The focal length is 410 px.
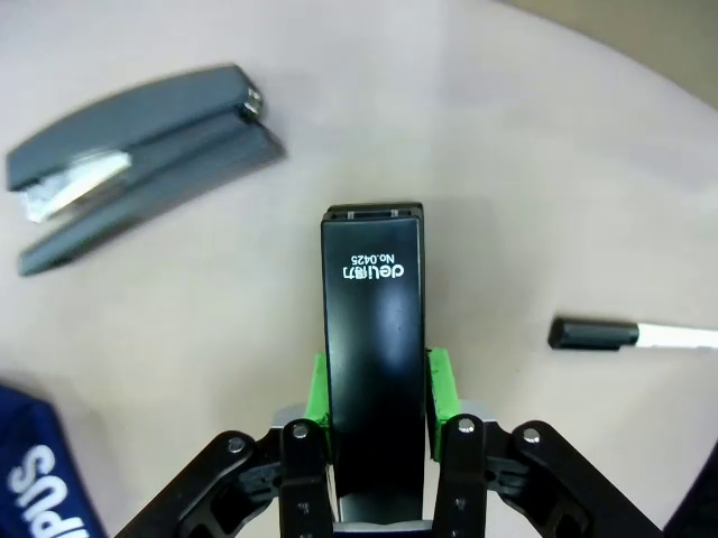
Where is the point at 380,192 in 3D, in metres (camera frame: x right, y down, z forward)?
(0.008, -0.033, 0.157)

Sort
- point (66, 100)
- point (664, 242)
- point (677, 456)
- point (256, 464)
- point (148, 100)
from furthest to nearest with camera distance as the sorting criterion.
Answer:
point (677, 456)
point (664, 242)
point (66, 100)
point (148, 100)
point (256, 464)

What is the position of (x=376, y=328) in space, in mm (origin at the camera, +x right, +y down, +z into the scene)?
(5, 14, 113)

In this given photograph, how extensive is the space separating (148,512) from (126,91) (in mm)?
130

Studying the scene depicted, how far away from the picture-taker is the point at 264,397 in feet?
0.58

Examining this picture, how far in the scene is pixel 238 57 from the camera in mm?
141

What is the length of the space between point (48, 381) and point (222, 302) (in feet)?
0.39

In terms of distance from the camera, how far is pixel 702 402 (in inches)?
7.75

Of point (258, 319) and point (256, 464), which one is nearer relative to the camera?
point (256, 464)

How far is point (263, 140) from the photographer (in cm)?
12.0

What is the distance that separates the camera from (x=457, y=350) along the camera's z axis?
0.17m

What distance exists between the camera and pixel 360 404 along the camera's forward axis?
116 millimetres

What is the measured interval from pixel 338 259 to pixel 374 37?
95 mm

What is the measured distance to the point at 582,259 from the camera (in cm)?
16.7

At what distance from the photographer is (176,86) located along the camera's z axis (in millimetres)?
117

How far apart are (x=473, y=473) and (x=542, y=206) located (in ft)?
0.39

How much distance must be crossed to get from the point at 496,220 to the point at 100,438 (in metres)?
0.23

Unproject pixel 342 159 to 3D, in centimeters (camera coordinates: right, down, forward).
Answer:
(-0.6, -4.5, 15.3)

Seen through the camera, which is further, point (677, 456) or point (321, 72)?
point (677, 456)

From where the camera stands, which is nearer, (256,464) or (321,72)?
(256,464)

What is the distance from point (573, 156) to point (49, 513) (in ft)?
1.11

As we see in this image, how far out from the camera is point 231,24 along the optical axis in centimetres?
13.7

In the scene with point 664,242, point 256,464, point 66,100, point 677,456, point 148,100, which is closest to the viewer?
point 256,464
